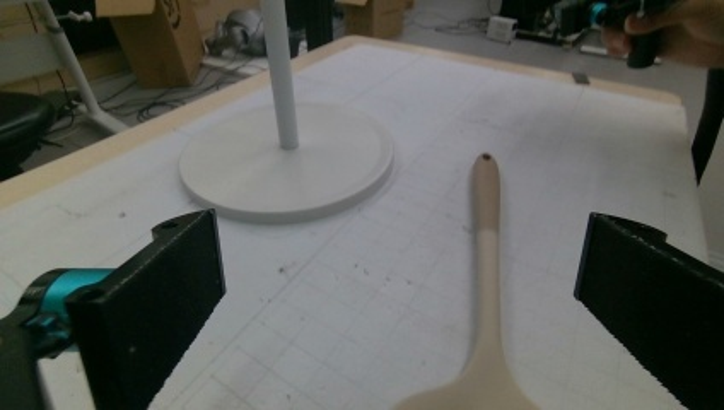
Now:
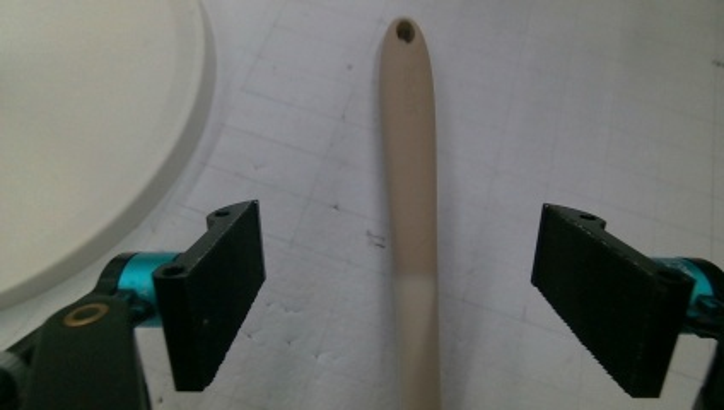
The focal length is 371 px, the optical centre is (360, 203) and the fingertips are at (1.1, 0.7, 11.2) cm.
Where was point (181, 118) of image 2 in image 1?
[378, 174]
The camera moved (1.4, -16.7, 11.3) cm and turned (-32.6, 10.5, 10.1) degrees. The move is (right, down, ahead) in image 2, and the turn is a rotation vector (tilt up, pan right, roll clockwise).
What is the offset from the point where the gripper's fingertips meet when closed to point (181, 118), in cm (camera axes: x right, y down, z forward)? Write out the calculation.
Match in image 1: (378, 174)
Lens distortion: small
Without the rotation = (378, 174) rotated by (32.6, -10.5, -10.1) degrees = (274, -75)
Shift in y = -75 - 118 = -193 px
Pixels from centre = -75 - 203 = -278 px
Depth = (focal length * move down - pixels from centre * move ahead) / shift = (371 * (-16.7) - (-278) * 11.3) / (-193) = (-6195.7 - (-3141.4)) / (-193) = -3054.3 / (-193) = 15.8 cm
Right of the camera = (x - centre x) * depth / focal length = (181 - 360) * 15.8 / 371 = -7.6 cm
Down from the camera = (y - centre y) * depth / focal length = (118 - 203) * 15.8 / 371 = -3.6 cm
From the fingertips = (right, down, depth) - fingertips = (-7.6, -3.6, 15.8) - (1.1, 0.7, 11.2) = (-8.7, -4.3, 4.6) cm
Is that point where the fingertips would close? no
